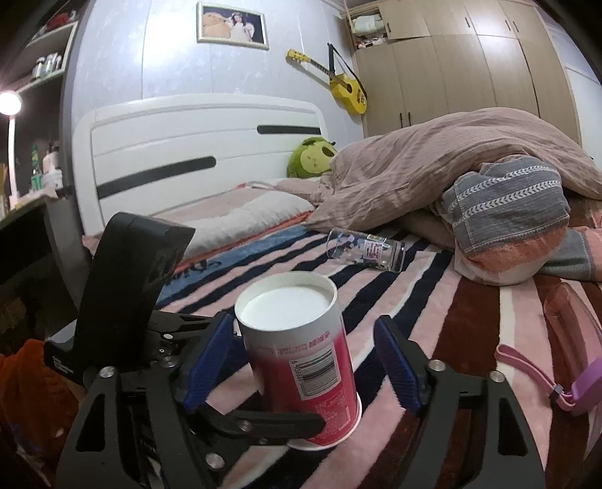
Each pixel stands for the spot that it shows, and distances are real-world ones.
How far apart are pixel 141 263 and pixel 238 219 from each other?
51.4cm

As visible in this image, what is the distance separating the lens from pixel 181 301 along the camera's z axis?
35.6 centimetres

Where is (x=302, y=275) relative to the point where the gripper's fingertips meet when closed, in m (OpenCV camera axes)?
(0.000, -0.025, 0.009)

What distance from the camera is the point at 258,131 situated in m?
1.039

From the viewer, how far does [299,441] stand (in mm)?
133

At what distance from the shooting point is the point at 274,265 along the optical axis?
1.463 ft

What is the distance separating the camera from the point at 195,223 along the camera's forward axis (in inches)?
20.37

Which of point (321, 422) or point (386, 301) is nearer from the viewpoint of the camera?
point (321, 422)

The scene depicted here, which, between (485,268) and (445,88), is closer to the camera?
(485,268)

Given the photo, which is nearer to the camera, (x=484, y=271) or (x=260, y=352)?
(x=260, y=352)

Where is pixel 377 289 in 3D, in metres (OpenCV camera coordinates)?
(0.116, 0.050, 0.332)

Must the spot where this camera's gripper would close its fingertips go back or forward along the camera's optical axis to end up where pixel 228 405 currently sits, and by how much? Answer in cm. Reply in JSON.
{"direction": "forward", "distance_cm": 5.1}

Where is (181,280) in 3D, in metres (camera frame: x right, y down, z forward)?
(-0.239, 0.047, 0.423)

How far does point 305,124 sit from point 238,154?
21.77 inches

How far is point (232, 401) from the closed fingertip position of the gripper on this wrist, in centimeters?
13.4

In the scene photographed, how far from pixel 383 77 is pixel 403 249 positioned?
2.075 metres

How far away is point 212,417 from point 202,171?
0.976 metres

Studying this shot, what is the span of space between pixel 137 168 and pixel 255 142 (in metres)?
0.584

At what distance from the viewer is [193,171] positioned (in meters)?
0.843

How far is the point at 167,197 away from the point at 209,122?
1.285 ft

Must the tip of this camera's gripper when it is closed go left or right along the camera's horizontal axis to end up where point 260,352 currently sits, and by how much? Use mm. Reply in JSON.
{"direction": "left", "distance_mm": 21}

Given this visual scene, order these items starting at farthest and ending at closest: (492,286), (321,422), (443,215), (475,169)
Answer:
(443,215) → (475,169) → (492,286) → (321,422)

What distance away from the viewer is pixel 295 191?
82.2 centimetres

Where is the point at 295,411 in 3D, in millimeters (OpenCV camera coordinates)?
(-3, 92, 115)

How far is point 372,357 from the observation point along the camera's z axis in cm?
21.1

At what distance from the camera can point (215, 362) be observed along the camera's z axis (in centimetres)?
9.3

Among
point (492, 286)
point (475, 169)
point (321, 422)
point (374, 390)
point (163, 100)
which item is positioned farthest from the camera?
point (163, 100)
